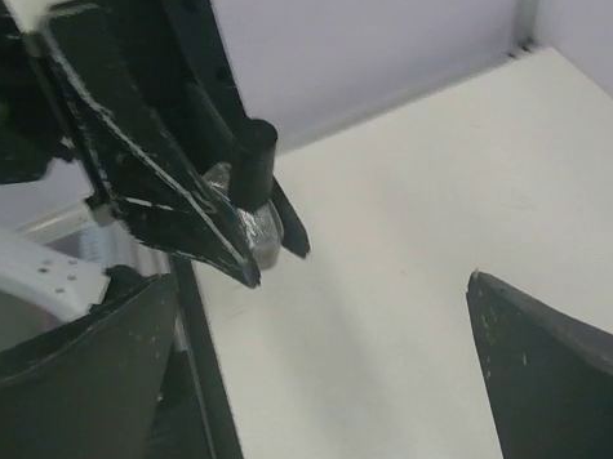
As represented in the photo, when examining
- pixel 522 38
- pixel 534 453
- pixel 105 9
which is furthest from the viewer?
pixel 522 38

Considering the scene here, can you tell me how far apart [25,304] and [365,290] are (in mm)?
514

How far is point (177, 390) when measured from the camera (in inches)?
25.47

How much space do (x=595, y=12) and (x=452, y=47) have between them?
0.766ft

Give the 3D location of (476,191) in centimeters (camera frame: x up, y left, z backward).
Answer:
(5.5, -24.8, -72.1)

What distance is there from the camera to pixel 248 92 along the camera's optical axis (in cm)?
82.4

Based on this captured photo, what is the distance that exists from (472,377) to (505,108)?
0.45 meters

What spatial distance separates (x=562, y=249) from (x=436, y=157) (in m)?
0.23

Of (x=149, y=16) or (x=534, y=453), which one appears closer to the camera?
(x=534, y=453)

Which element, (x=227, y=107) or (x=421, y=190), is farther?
(x=421, y=190)

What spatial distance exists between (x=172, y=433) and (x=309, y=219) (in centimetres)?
34.3

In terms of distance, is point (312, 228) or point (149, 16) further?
point (312, 228)

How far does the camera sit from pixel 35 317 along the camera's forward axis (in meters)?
0.75

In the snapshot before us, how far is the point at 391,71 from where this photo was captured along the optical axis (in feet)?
2.90

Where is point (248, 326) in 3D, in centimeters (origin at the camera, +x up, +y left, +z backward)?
(-13.1, 7.7, -68.0)

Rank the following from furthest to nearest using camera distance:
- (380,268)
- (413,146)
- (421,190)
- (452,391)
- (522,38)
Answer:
(522,38) > (413,146) > (421,190) > (380,268) > (452,391)

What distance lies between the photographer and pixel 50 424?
0.276 ft

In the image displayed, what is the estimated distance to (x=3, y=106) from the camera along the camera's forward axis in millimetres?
281

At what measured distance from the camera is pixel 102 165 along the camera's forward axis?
21.4cm

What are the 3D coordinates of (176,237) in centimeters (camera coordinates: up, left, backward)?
(-0.4, 5.5, -21.5)

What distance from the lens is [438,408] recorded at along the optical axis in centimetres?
56.9

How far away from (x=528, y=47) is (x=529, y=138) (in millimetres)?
258

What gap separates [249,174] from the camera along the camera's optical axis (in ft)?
0.62
